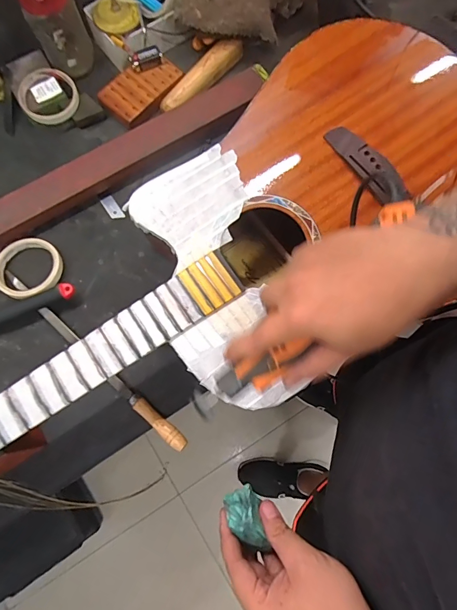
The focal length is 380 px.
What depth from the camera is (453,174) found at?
1.005 ft

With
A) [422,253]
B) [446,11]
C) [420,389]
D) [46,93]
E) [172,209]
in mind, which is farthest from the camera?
[446,11]

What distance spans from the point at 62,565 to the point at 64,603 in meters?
0.107

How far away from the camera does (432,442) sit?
24.1 centimetres

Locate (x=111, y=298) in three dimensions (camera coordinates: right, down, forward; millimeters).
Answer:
(-166, -9, 537)

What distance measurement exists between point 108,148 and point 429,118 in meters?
0.427

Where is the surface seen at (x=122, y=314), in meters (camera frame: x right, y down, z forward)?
(-0.116, 0.010, 0.412)

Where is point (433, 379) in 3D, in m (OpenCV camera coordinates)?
(0.143, 0.052, 0.264)

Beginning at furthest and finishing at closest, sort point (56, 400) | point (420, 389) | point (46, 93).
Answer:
point (46, 93), point (56, 400), point (420, 389)

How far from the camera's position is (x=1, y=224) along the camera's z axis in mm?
526

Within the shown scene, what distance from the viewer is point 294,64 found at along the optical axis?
47.4cm

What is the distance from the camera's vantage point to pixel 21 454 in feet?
1.494

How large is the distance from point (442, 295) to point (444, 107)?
0.341m

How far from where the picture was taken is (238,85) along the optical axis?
577 millimetres

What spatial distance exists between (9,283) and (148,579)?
3.580 feet

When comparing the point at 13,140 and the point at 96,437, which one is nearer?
the point at 96,437

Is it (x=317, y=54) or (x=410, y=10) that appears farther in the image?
(x=410, y=10)

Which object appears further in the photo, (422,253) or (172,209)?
(172,209)

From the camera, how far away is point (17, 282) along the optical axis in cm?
52.9

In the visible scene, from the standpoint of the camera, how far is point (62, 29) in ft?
1.765

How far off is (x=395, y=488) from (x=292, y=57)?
489mm

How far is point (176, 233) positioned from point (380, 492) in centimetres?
32.0

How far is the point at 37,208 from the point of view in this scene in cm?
53.4
